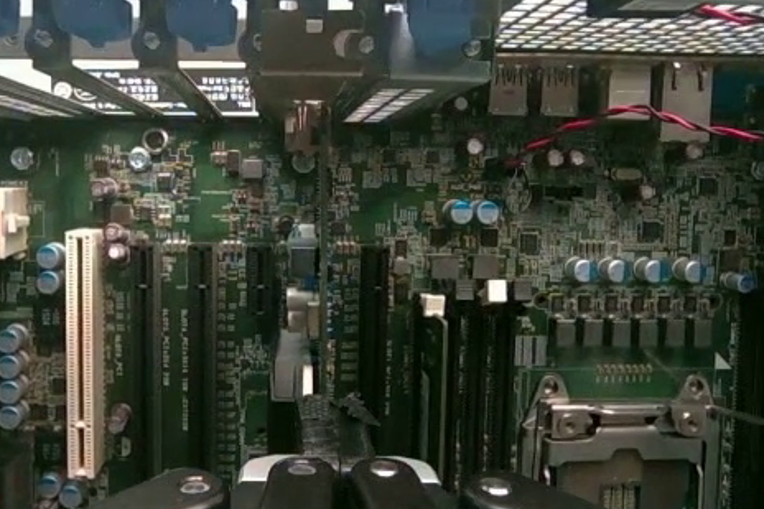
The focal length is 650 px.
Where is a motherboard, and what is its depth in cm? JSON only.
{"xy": [504, 302], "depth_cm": 22.2}
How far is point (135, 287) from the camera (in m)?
0.229
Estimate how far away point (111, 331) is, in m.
0.234
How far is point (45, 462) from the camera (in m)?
0.233
